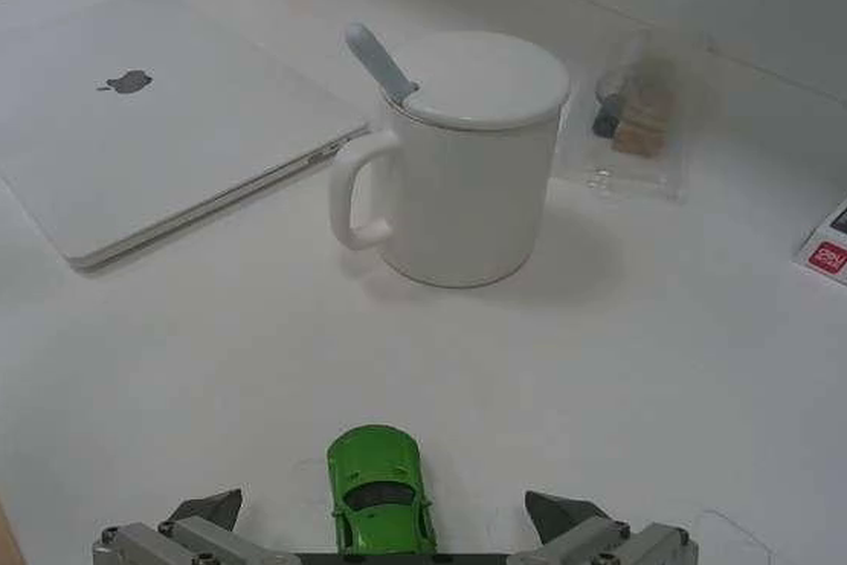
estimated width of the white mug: 9.9 cm
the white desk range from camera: 28.6 cm
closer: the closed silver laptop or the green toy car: The green toy car
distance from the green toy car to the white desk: 12.3 cm
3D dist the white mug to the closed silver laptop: 25.5 cm
